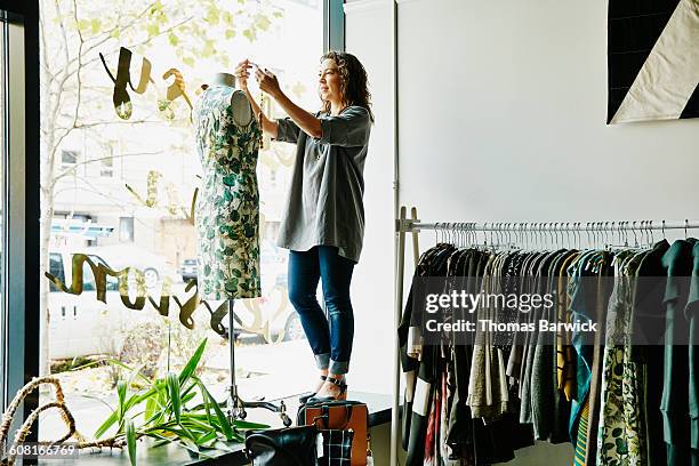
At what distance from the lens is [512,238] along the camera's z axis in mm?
3277

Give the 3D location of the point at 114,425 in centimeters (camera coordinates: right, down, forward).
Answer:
(-83, 68, 274)

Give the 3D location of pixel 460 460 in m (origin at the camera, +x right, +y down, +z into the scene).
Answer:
(0.41, 0.85, 2.88)

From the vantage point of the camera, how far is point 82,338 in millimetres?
2619

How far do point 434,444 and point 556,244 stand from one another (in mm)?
950

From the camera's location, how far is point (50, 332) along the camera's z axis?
2529 millimetres

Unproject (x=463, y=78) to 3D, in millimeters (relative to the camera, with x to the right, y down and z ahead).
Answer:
(502, -684, 3428)

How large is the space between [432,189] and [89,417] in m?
1.74

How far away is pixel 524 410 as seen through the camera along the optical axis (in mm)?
2666

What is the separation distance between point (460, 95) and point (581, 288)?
1.20 meters

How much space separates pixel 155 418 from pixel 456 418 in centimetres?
108

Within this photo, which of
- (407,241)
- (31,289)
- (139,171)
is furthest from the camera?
(407,241)

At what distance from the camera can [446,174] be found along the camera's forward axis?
11.4 feet

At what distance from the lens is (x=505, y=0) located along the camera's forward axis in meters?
3.30

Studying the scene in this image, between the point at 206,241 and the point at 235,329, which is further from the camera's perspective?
the point at 235,329

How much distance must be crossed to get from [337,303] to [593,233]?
1043 mm

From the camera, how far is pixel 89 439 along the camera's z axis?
2623 mm

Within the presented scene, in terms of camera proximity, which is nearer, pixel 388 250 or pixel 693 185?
pixel 693 185

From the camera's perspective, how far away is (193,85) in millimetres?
3014

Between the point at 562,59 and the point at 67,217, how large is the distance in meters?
2.01

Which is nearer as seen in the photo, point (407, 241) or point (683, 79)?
point (683, 79)

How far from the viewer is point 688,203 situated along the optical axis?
2885mm

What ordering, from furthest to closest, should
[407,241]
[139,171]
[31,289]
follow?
[407,241]
[139,171]
[31,289]
